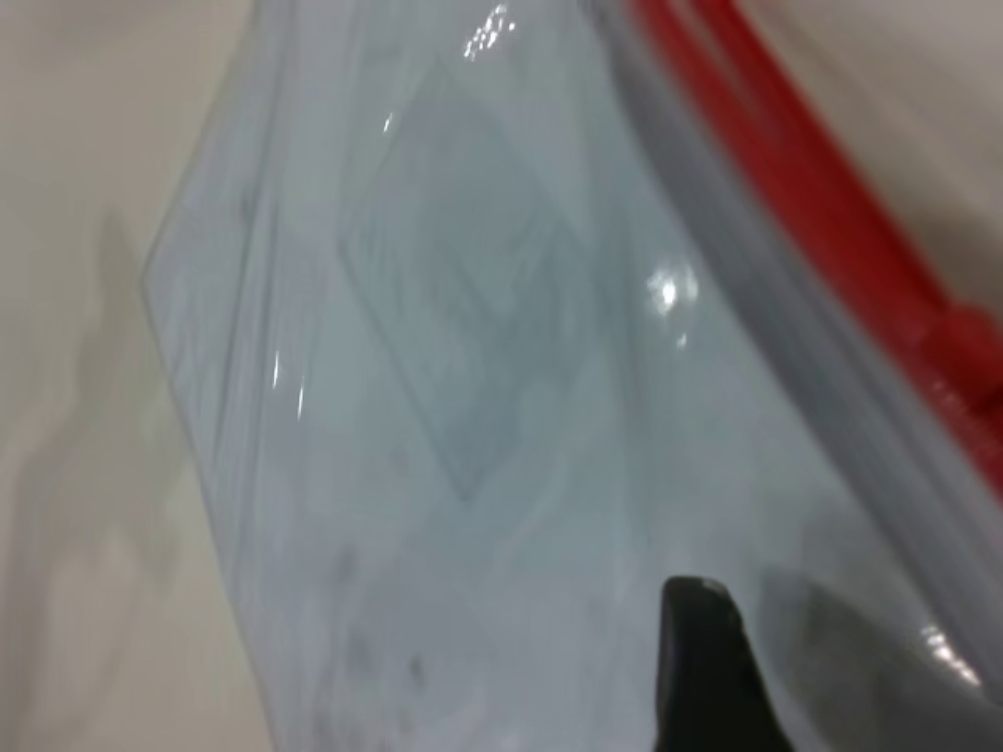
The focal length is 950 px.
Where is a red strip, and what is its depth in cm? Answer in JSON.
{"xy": [815, 174], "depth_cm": 15.5}
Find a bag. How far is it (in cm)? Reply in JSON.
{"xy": [472, 408], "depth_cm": 21.9}
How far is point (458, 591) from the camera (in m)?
0.223
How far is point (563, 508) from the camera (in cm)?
19.5
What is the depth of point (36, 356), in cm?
46.8
